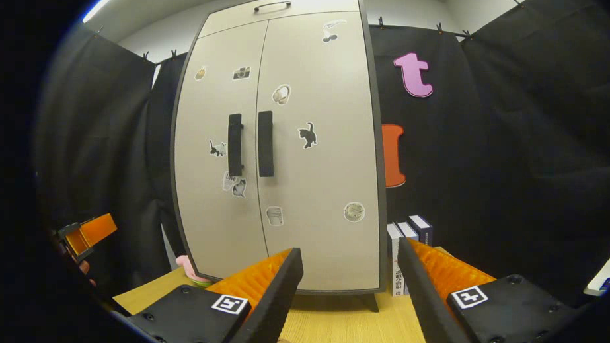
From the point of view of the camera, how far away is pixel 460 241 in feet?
2.789

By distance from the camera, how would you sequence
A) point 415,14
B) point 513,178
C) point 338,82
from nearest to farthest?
point 338,82
point 513,178
point 415,14

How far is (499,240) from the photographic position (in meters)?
0.686

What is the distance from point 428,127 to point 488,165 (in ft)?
1.350

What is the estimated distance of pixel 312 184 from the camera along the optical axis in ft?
1.460

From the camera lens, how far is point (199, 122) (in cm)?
49.8

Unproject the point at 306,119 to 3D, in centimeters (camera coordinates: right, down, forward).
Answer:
(0.1, -12.7, 44.4)

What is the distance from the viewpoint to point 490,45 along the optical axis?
59.1 cm

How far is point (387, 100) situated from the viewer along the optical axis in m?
0.913

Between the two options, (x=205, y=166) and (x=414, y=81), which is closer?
(x=205, y=166)

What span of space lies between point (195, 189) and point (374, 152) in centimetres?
45.4

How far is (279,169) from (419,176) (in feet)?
2.460

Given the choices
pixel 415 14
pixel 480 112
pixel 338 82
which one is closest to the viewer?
pixel 338 82

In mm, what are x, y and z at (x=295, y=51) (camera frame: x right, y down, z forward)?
(-38, -332, 448)

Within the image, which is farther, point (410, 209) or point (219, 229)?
point (410, 209)

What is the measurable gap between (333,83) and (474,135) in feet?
2.840

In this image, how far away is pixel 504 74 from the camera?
0.571 metres

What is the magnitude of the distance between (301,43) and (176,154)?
0.475m

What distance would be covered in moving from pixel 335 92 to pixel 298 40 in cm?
20.4

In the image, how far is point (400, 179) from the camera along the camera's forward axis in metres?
0.923

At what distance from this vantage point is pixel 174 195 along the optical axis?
0.515 m

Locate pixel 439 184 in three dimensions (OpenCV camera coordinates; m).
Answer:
(0.645, 0.081, 0.878)
